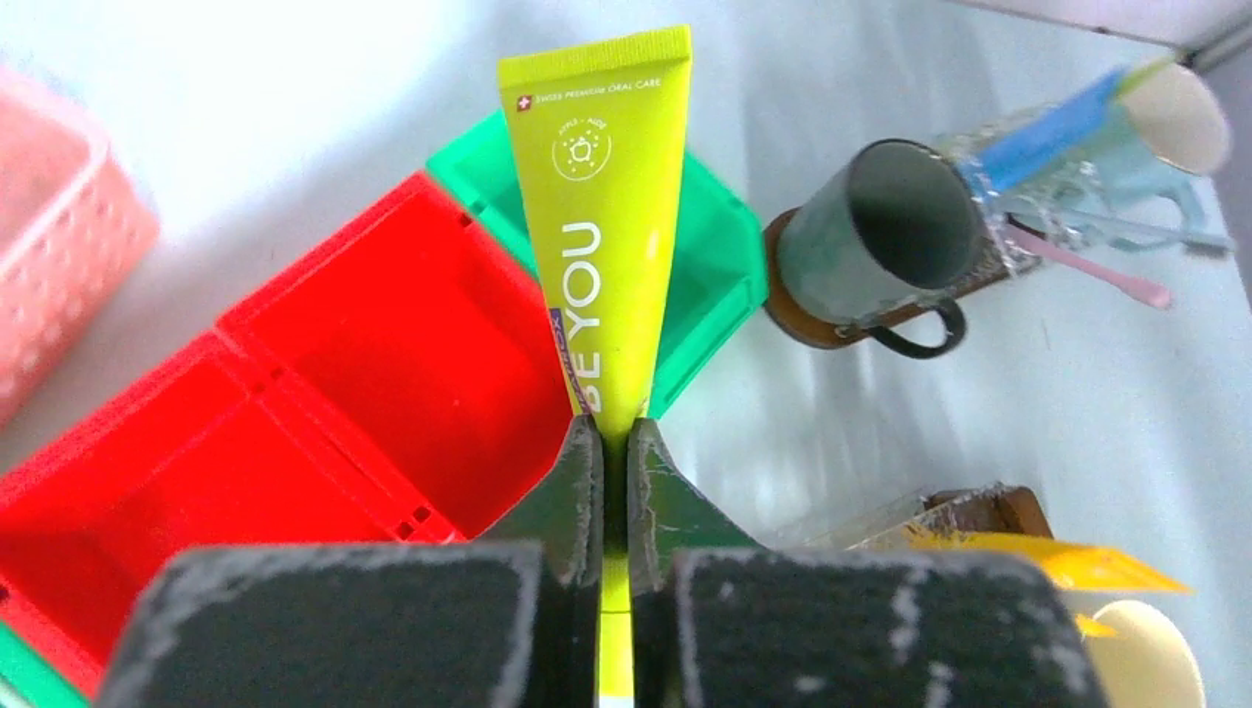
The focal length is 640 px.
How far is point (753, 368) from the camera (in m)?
0.429
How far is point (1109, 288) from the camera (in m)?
0.537
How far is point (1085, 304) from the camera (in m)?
0.525
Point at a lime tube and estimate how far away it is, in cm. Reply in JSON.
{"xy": [592, 96], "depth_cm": 14.6}
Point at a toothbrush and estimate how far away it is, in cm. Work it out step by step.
Location: (1140, 288)
Opposite edges: (1010, 233), (1171, 302)
Span in pixels = √((1171 - 1010)² + (302 - 233)²) = 175 px
Real span ≈ 9.1 cm
Distance = focal length · real span / span in pixels = 640 · 9.1 / 175 = 33.3 cm
